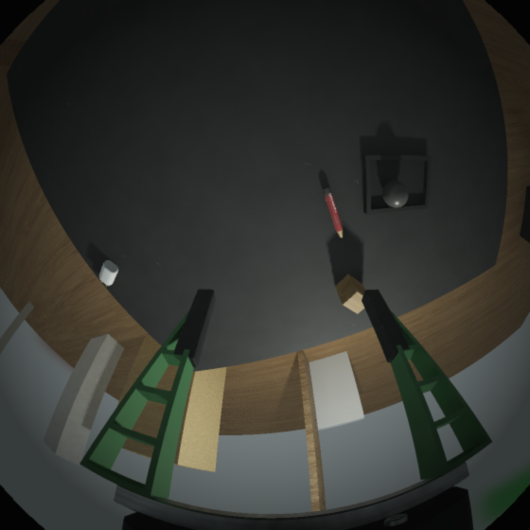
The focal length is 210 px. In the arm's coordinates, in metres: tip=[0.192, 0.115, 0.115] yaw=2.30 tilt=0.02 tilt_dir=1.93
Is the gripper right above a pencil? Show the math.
Pencil: pixel (333, 210)
Where the gripper would land: (273, 188)
Gap right in the image ≈ 0.081 m
Gap up in the image ≈ -0.026 m
Image right, in the arm's axes = (cos(yaw), sin(yaw)) = (cos(2.30), sin(2.30)) = (-0.666, 0.746)
Image up, in the arm's axes = (-sin(yaw), cos(yaw)) = (-0.746, -0.666)
Move = gap right × image right + gap up × image up = 0.081 × (-0.666, 0.746) + (-0.026) × (-0.746, -0.666) = (-0.035, 0.078) m
New position = tip + move = (0.192, 0.115) + (-0.035, 0.078) = (0.157, 0.193) m
Length of the move = √((-0.035)² + 0.078²) = 0.085 m
Lined up (within 0.02 m)? 0.085 ≥ 0.02, so no
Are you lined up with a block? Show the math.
Block: pixel (351, 293)
Where the gripper would land: (273, 188)
Gap right in the image ≈ 0.123 m
Gap up in the image ≈ -0.146 m
Image right, in the arm's axes = (cos(yaw), sin(yaw)) = (cos(2.30), sin(2.30)) = (-0.666, 0.746)
Image up, in the arm's axes = (-sin(yaw), cos(yaw)) = (-0.746, -0.666)
Move = gap right × image right + gap up × image up = 0.123 × (-0.666, 0.746) + (-0.146) × (-0.746, -0.666) = (0.027, 0.189) m
New position = tip + move = (0.192, 0.115) + (0.027, 0.189) = (0.219, 0.304) m
Length of the move = √(0.027² + 0.189²) = 0.191 m
Lined up (within 0.02 m)? 0.191 ≥ 0.02, so no
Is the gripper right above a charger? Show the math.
Charger: pixel (108, 273)
Where the gripper would land: (273, 188)
Gap right in the image ≈ -0.297 m
Gap up in the image ≈ -0.124 m
Image right, in the arm's axes = (cos(yaw), sin(yaw)) = (cos(2.30), sin(2.30)) = (-0.666, 0.746)
Image up, in the arm's axes = (-sin(yaw), cos(yaw)) = (-0.746, -0.666)
Move = gap right × image right + gap up × image up = -0.297 × (-0.666, 0.746) + (-0.124) × (-0.746, -0.666) = (0.290, -0.139) m
New position = tip + move = (0.192, 0.115) + (0.290, -0.139) = (0.482, -0.024) m
Length of the move = √(0.290² + (-0.139)²) = 0.322 m
Lined up (within 0.02 m)? 0.322 ≥ 0.02, so no
